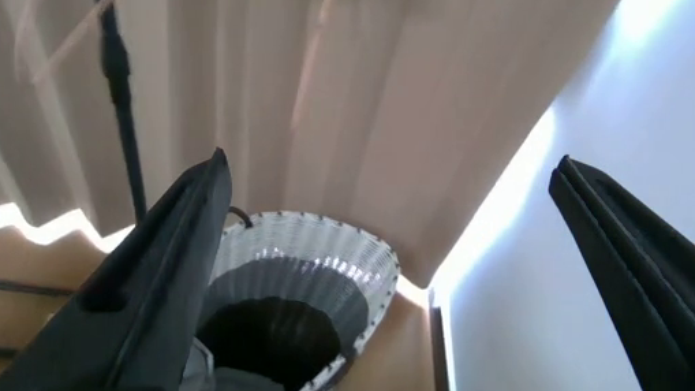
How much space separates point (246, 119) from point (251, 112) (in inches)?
0.86

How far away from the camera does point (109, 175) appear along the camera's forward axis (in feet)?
3.286

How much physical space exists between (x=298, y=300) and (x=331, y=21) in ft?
2.035

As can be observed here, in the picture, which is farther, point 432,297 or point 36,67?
point 432,297

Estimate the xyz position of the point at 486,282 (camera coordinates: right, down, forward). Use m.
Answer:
(0.311, 0.193, 0.985)

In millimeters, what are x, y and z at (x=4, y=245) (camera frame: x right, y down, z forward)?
(-827, 120, 1090)

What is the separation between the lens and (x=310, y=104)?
2.972ft

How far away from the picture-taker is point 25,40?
72.3 cm

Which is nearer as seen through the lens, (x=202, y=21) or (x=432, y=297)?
(x=202, y=21)

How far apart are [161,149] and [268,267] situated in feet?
1.132

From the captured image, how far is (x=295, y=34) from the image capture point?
780 millimetres

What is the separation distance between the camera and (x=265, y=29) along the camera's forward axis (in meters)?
0.764

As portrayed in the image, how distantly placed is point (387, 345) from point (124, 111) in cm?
82.1

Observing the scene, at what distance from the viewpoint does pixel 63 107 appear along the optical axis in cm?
82.5

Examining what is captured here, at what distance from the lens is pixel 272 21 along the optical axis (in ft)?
2.474

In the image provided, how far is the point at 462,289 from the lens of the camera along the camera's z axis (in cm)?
106.3

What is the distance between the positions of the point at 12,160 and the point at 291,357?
2.372 ft

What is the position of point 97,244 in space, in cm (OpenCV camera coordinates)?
(-63.4, 12.3, 114.5)

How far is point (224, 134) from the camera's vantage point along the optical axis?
948 millimetres

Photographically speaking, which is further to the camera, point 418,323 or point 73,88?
point 418,323

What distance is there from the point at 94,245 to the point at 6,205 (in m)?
0.206
